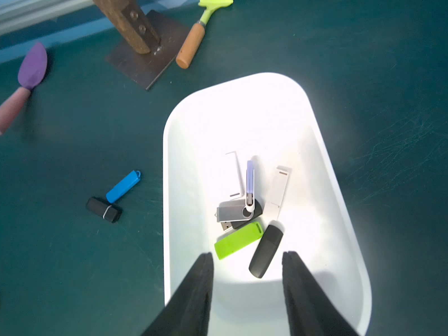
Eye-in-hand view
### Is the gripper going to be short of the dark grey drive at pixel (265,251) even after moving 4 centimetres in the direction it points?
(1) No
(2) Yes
(2) Yes

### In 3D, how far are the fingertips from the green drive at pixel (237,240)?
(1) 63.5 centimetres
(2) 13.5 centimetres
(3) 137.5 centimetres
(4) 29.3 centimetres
(2) 13.5 centimetres

